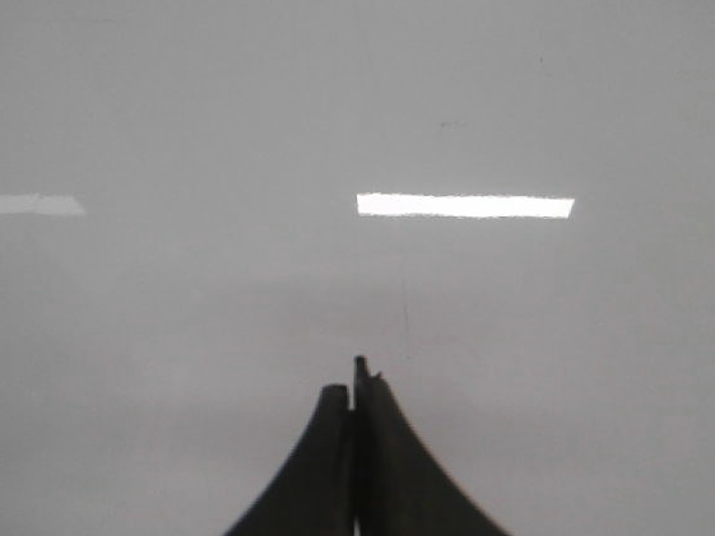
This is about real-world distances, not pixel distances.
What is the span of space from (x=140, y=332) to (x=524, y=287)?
0.19 m

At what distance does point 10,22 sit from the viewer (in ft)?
1.11

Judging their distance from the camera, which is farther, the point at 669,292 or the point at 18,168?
the point at 18,168

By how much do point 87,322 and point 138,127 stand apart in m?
0.10

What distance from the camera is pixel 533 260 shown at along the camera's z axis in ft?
1.00

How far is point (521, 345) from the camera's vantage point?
0.30 m

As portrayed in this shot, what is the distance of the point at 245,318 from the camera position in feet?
1.04

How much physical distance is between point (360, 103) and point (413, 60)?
0.114 ft

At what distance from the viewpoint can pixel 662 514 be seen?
29.4cm

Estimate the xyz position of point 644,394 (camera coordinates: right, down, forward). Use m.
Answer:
(0.133, 0.059, 0.298)

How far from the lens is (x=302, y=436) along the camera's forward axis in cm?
9.4

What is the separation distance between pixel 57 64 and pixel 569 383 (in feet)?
1.02

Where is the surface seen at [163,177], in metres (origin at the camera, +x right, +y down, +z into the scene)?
(-0.101, -0.047, 0.325)

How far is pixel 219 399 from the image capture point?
317 mm

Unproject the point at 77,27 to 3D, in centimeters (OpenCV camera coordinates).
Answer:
(-15.0, -12.9, 33.5)

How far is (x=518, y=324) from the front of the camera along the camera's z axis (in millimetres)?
303

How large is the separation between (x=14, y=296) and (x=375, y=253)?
7.49 inches

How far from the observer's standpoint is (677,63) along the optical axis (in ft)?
1.01

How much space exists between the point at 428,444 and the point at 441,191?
0.12 metres
